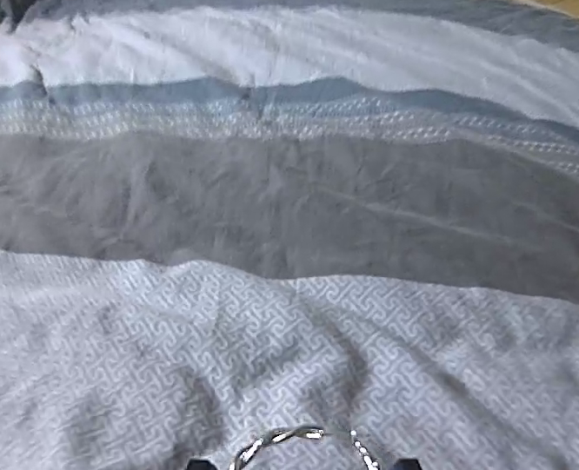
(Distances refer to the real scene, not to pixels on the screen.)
1. How much distance lies between point (269, 58) and point (199, 166), point to point?
about 22.6 centimetres
2. Tell me the distance between the camera and point (365, 43).
about 59.2 centimetres
3. Which is the more distant of point (307, 296) and point (90, 226)?
point (90, 226)
4. Next: point (284, 93) or point (199, 166), which is closer to the camera?
point (199, 166)
5. Does point (269, 58) fall at a range of less than 40 centimetres from the camera?
no
6. How far away from the viewer does point (329, 19) sit?
about 68.0 centimetres
7. Compute the norm of the vector from point (307, 296) to point (284, 93).
about 25.5 centimetres
